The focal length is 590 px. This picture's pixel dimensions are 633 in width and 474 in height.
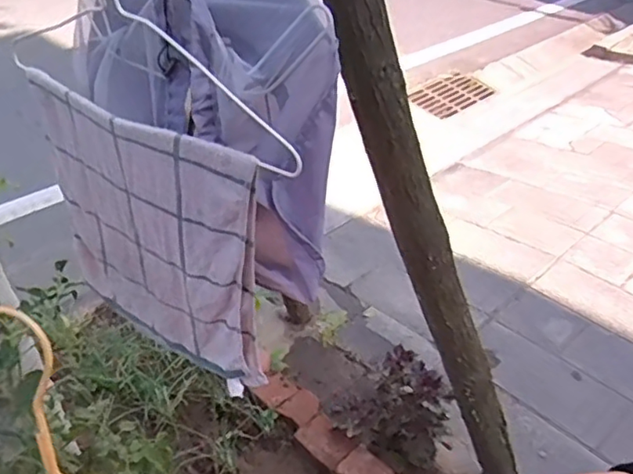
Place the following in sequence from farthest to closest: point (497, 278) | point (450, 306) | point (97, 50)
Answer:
point (497, 278) > point (450, 306) > point (97, 50)

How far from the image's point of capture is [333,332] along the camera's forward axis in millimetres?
1940

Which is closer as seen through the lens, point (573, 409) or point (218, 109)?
point (218, 109)

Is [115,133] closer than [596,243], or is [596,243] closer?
[115,133]

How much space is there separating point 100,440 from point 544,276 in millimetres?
1651

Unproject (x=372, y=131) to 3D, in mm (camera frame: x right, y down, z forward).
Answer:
(78, -148, 821)

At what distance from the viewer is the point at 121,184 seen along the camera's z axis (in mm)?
638

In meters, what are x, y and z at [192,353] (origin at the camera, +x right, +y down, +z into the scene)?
(-0.155, 0.145, 0.746)

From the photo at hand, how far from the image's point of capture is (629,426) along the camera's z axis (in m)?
1.728

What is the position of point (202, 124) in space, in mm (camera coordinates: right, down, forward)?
(-115, -114, 595)

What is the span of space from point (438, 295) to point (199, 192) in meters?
0.573

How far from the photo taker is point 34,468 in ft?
3.056

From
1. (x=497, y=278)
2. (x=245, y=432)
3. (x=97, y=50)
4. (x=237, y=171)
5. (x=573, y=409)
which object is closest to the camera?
(x=237, y=171)

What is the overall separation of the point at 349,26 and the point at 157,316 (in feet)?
1.437

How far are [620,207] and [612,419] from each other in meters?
1.210

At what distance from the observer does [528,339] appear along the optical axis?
1952mm

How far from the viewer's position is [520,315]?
2042 millimetres

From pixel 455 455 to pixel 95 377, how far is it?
987 mm

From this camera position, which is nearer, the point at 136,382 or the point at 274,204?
the point at 274,204

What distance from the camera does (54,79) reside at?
639 millimetres

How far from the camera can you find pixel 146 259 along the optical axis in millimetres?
689

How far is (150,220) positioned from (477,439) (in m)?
0.955

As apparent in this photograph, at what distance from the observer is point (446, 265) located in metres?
0.994
